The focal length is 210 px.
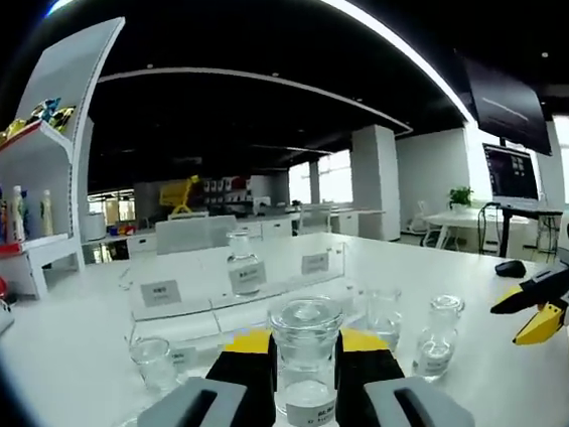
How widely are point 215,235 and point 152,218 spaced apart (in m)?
4.23

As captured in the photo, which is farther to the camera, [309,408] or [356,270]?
[356,270]

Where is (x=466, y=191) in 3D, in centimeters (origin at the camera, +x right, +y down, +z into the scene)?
(224.9, -31.8, 192.5)

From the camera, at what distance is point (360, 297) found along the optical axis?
30.2 cm

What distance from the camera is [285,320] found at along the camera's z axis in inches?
3.50

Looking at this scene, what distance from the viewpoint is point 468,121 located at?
2703 mm

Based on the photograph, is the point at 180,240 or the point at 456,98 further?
the point at 456,98

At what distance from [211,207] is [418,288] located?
16.846ft

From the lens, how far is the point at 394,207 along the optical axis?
3856 millimetres

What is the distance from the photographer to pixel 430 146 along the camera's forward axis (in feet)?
12.58

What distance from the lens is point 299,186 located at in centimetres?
558.5

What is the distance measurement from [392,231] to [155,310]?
427.1cm

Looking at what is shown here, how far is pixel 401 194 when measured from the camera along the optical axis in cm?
461.5

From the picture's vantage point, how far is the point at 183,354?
17.4cm

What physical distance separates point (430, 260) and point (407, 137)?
501.0 centimetres

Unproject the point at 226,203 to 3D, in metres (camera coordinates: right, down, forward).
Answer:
(-1.462, -0.248, 5.195)

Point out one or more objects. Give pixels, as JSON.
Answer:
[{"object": "labelled glass reagent bottle", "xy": [305, 365]}, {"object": "white table", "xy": [67, 334]}, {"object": "clear acrylic reagent rack", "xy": [233, 289]}]

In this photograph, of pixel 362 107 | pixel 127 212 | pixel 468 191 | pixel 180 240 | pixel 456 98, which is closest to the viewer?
pixel 180 240
